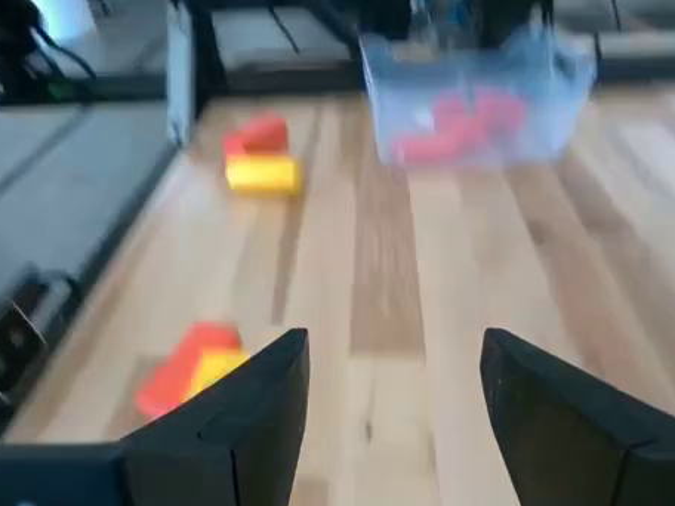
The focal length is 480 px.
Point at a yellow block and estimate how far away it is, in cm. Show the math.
Location: (264, 175)
Edge pixels: (227, 175), (299, 175)
Span in the image = 299 - 227 = 72 px
Physical span ≈ 6.5 cm
Depth = focal length × physical span / span in the image = 480 × 6.5 / 72 = 43.3 cm
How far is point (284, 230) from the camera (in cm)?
39.0
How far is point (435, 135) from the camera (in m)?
0.42
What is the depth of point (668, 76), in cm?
56.8
